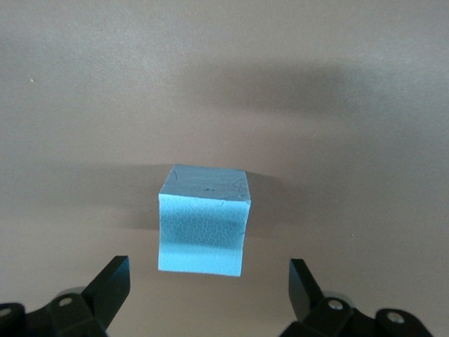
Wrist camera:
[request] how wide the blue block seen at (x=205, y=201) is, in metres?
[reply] About 0.053 metres, judging by the image.
